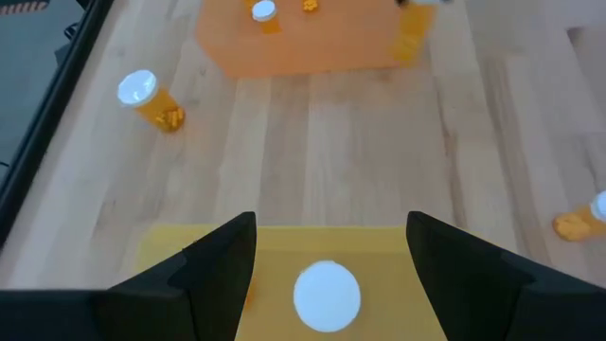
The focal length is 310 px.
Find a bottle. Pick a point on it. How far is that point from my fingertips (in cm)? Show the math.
Where the fingertips would meet: pixel (334, 227), depth ~ 11.0 cm
Bottle: pixel (144, 96), depth ~ 31.3 cm
Forward = object depth - fingertip depth = 31.3 - 11.0 = 20.3 cm
Right of the fingertips ~ -17.6 cm
Down from the fingertips ~ -9.8 cm
Total distance = sqrt(forward**2 + right**2 + down**2) = sqrt(20.3**2 + (-17.6)**2 + (-9.8)**2) = 28.6 cm
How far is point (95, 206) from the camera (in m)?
0.348
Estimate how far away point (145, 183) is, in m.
0.349
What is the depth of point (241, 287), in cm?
9.0
